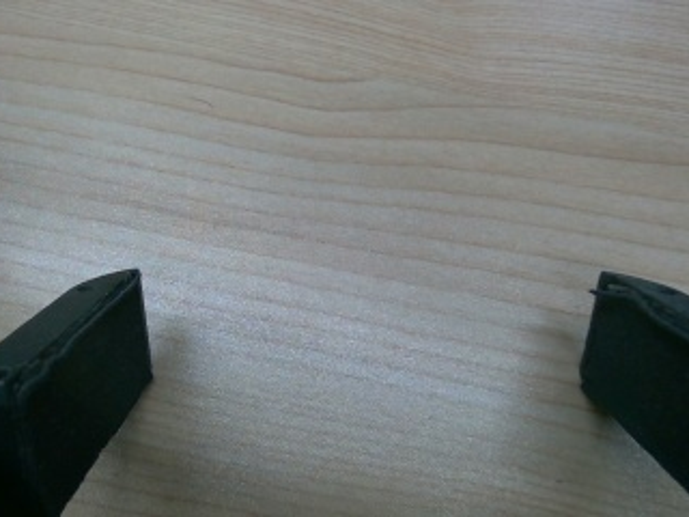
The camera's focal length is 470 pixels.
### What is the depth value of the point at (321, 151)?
Approximately 11.8 centimeters.

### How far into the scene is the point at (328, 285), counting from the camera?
Somewhere near 10.5 centimeters.

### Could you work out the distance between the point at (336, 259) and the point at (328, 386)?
The distance is about 2.8 centimeters.

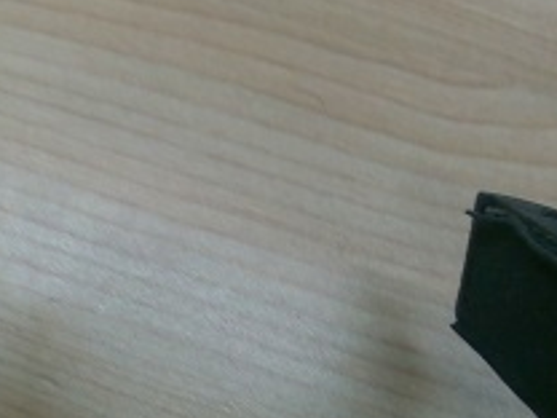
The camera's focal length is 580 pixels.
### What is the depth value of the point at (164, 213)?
Approximately 12.2 centimeters.

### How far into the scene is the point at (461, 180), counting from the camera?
Somewhere near 13.5 centimeters.

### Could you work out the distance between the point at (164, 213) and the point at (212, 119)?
The distance is about 2.5 centimeters.

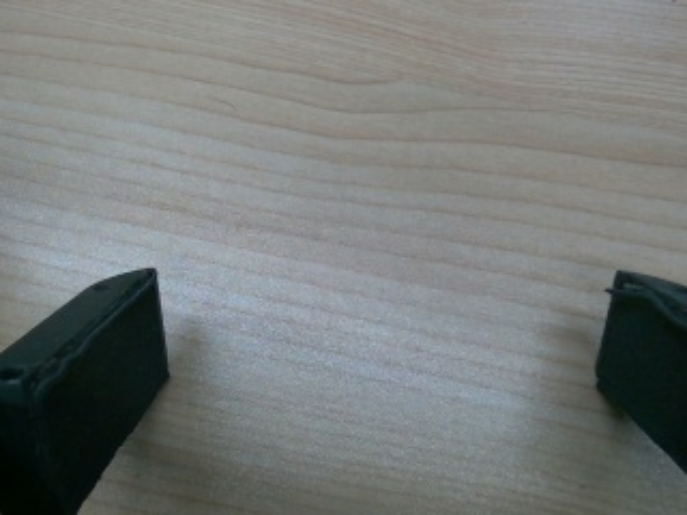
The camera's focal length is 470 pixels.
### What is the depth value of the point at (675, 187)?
Approximately 11.3 centimeters.

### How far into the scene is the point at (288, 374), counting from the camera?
Somewhere near 9.7 centimeters.

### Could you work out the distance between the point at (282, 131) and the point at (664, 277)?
The distance is about 9.7 centimeters.

